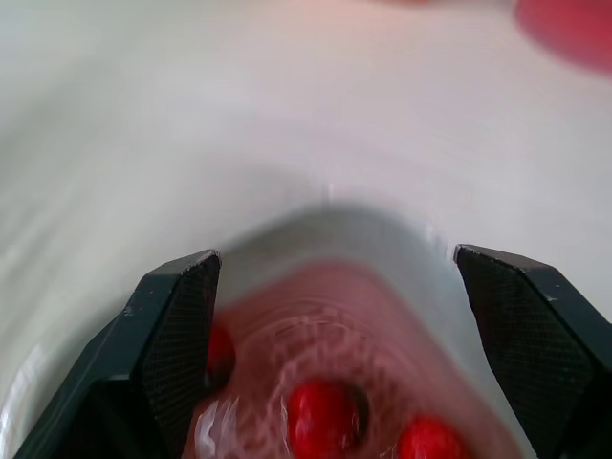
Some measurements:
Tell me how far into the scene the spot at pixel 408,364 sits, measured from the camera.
0.154 metres
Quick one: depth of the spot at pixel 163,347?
0.063 metres
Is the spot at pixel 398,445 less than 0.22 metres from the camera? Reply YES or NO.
YES
